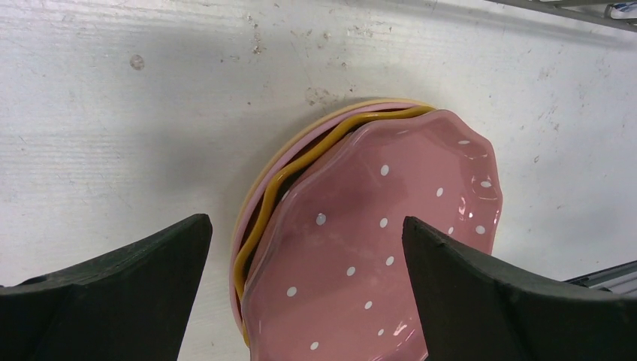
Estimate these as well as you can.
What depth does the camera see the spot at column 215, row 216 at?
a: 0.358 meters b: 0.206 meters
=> b
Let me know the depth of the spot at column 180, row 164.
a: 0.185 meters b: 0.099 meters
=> a
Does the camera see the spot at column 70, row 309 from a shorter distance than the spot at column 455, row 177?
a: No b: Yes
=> b
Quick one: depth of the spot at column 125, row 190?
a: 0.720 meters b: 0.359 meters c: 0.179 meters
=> c
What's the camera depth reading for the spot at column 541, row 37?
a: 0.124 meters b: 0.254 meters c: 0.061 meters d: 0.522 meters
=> b
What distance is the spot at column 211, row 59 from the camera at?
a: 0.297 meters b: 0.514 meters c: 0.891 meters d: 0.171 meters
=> d
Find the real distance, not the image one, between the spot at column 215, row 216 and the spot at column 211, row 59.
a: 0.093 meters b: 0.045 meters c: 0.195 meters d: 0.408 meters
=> a
